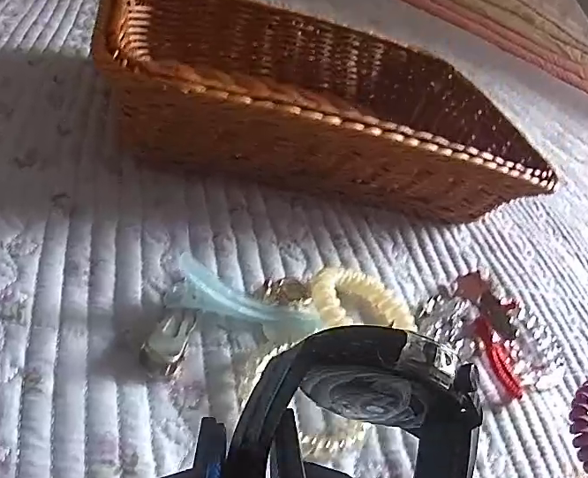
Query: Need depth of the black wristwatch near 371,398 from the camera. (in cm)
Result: about 12.7 centimetres
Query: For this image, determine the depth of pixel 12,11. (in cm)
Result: about 38.5 centimetres
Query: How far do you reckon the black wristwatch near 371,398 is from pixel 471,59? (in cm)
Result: about 91.1 centimetres
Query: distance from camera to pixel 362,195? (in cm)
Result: about 31.8 centimetres
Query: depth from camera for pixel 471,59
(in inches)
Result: about 35.7 inches
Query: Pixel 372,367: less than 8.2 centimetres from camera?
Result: nope
